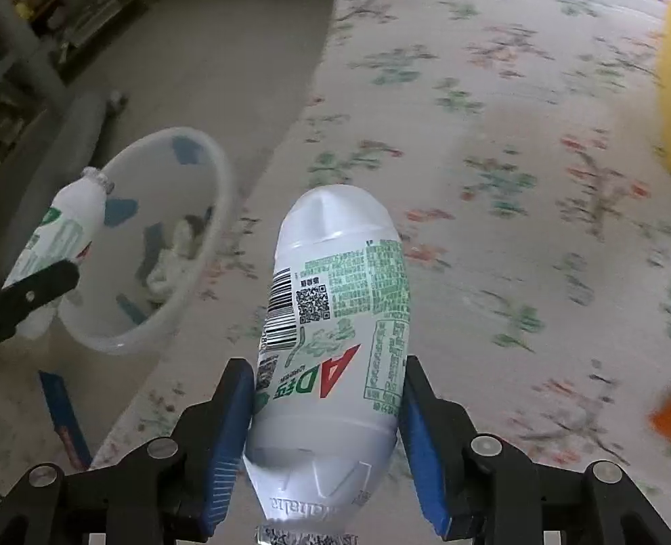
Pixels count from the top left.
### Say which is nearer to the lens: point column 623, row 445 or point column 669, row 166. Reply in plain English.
Point column 623, row 445, by the look of it.

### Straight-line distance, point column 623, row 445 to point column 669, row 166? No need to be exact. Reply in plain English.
Around 14 cm, point to point.

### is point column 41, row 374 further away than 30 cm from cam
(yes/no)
Yes

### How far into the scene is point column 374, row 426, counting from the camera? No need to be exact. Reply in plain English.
It's roughly 10 cm from the lens.

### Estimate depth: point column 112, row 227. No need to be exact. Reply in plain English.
Somewhere near 36 cm.

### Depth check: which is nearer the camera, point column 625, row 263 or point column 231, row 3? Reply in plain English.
Point column 625, row 263 is the nearer one.

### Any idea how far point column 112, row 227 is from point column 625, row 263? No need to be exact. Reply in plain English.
roughly 40 cm

